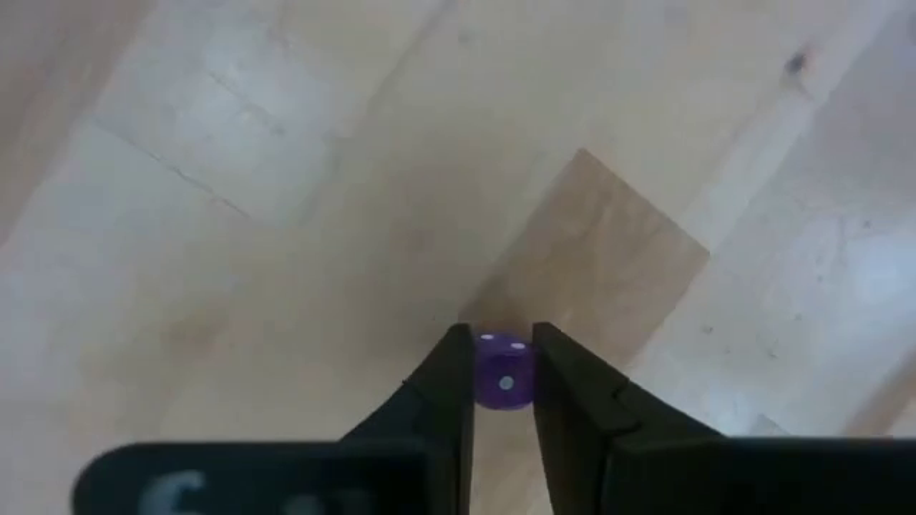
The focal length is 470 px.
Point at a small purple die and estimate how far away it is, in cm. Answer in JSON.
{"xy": [500, 375], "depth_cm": 10.1}
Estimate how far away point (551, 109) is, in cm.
10.4
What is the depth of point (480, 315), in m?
0.111
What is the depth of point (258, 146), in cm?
9.6
